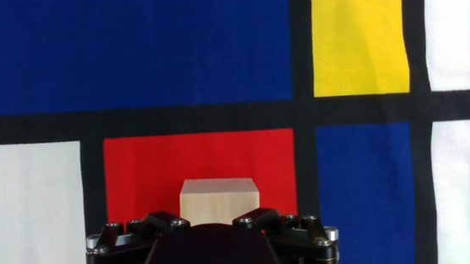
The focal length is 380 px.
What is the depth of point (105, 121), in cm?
34.4
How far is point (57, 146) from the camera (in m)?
0.343
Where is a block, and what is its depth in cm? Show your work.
Location: (216, 199)
Edge pixels: (180, 202), (259, 200)
Size in pixels = sqrt((259 - 180)**2 + (202 - 200)**2) = 79 px
Actual size ~ 6.0 cm
Depth = focal length * actual size / size in pixels = 380 * 6.0 / 79 = 28.9 cm
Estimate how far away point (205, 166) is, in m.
0.347
